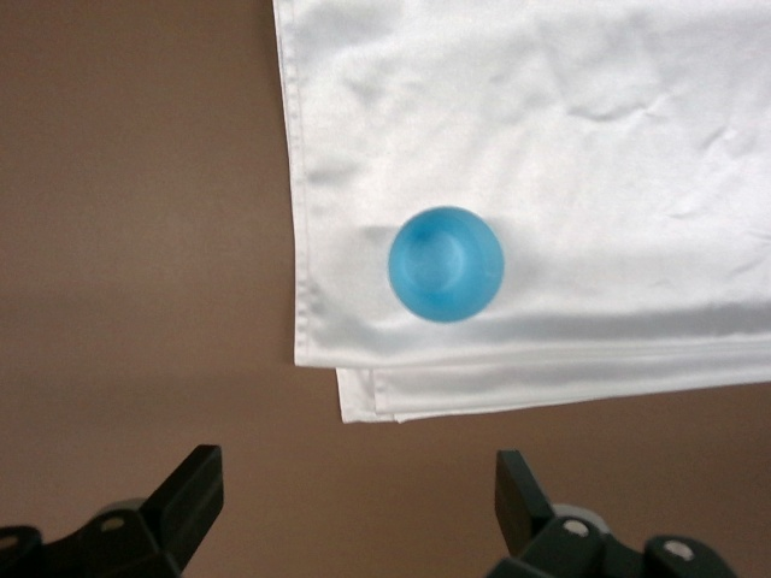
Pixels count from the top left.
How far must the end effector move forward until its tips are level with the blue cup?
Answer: 20.4 centimeters
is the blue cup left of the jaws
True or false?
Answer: false
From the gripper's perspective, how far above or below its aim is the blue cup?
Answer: 7.1 centimeters up
